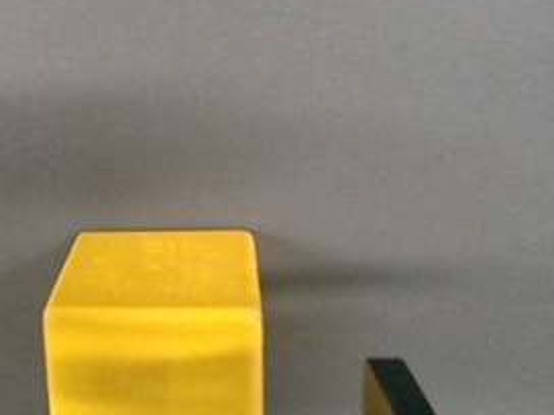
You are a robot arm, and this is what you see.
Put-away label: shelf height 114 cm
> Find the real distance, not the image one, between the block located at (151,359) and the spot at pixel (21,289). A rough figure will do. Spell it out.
Three inches
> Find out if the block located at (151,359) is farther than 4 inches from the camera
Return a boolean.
True
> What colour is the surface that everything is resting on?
Grey
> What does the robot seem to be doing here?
Probably reaching for a block
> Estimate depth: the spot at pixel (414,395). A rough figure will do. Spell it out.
Six inches
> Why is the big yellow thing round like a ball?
It isn't round; it has flat faces and straight edges.
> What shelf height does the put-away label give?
The label gives a shelf height of 114 cm.
